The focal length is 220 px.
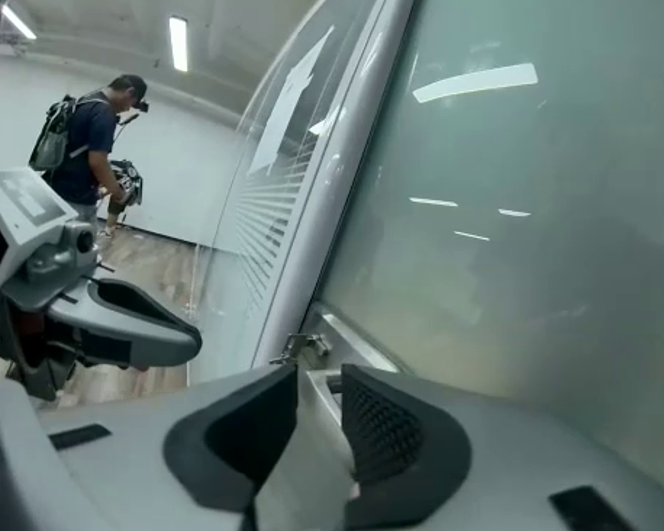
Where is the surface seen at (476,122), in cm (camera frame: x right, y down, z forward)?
(14.1, -13.5, 16.7)

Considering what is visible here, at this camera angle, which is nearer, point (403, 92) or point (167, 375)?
point (403, 92)

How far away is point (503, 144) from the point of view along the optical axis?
0.480 feet

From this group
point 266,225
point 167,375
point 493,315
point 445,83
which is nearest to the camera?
point 493,315

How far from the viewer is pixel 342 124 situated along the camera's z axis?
0.880ft

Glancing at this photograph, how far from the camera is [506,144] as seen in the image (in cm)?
14.4

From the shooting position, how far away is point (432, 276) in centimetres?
18.5

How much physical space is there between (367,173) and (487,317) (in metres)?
0.219

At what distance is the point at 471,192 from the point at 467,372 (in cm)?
14.5

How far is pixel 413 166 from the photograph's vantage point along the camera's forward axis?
0.221 metres

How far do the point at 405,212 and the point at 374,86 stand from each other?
0.201 meters

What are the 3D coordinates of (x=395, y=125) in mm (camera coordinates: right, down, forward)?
(85, -181, 251)

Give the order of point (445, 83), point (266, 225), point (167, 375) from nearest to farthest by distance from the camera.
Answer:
point (445, 83) < point (266, 225) < point (167, 375)

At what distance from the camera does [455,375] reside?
15.0cm

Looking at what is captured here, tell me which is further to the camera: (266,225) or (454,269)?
(266,225)

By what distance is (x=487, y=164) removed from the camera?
0.517 feet

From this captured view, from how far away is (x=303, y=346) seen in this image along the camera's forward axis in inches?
9.76

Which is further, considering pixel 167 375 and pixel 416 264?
pixel 167 375

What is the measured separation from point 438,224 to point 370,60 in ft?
0.900

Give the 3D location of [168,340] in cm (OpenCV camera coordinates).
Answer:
(-11.3, 5.4, 12.6)

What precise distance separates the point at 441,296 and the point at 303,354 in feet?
0.556

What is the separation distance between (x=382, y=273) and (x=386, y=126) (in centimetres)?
19.9

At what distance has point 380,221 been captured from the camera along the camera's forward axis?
0.806ft
